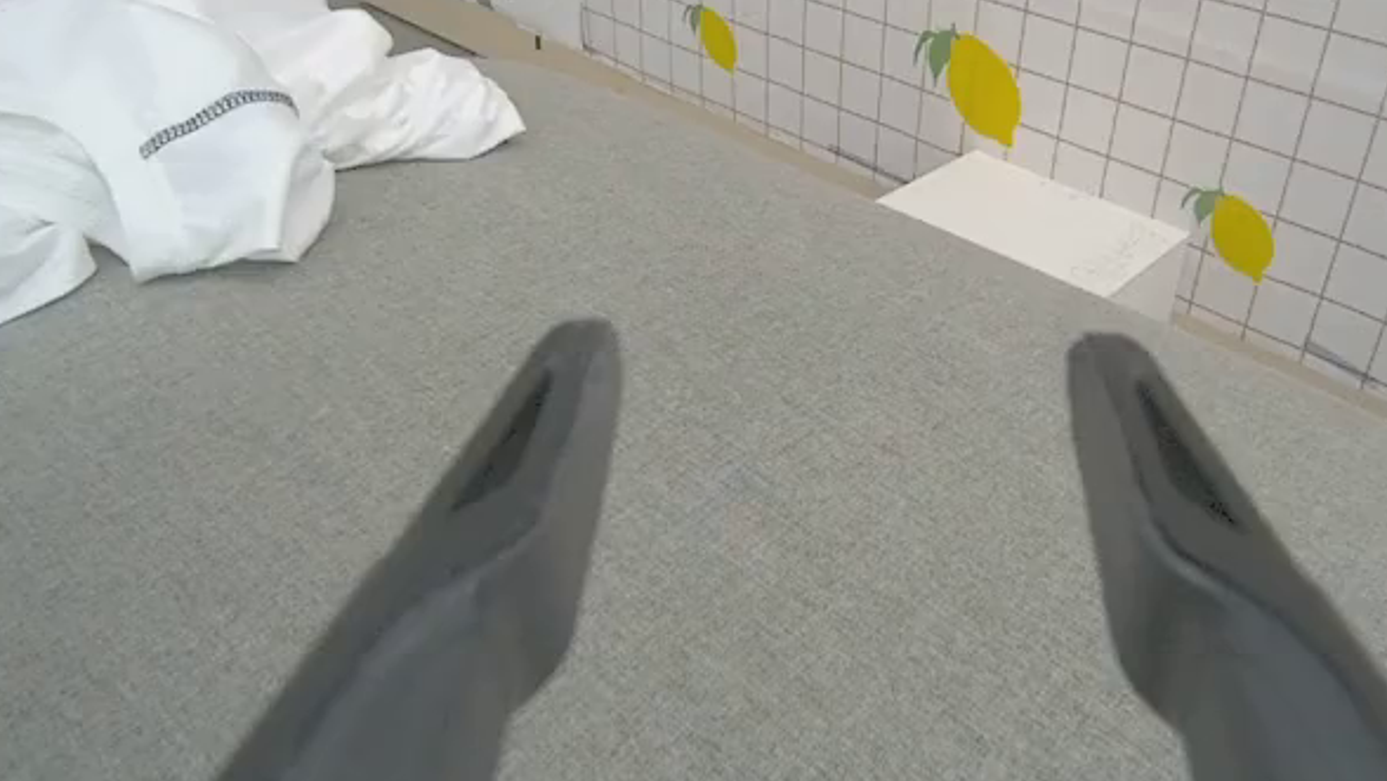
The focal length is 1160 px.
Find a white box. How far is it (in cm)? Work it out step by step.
Pixel: (1015, 213)
Opposite edges: (917, 178), (1177, 277)
Size in pixels = sqrt((1177 - 917)^2 + (277 - 178)^2) = 278 px
Real size ≈ 23.4 cm
Distance = focal length * real size / size in pixels = 1160 * 23.4 / 278 = 97.6 cm
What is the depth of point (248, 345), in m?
0.388
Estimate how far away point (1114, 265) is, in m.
0.912
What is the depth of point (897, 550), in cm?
31.5
